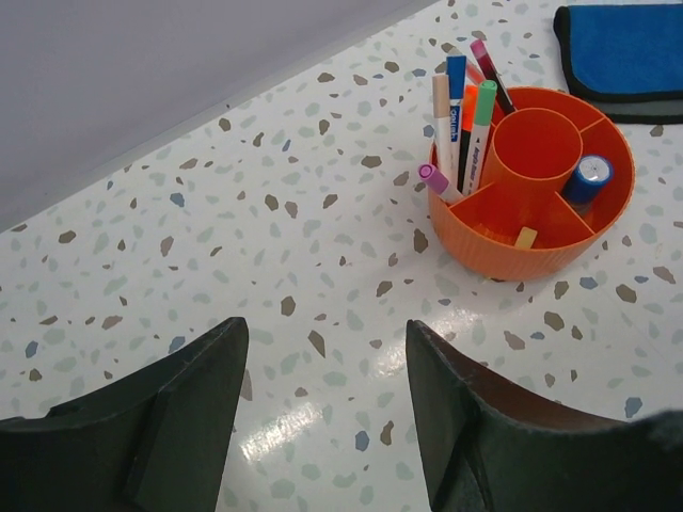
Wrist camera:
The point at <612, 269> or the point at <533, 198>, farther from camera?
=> The point at <612, 269>
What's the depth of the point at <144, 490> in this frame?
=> About 7.2 cm
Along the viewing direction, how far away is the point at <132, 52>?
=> About 40.9 cm
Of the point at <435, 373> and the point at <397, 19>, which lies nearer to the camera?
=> The point at <435, 373>
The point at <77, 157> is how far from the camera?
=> About 46.4 cm
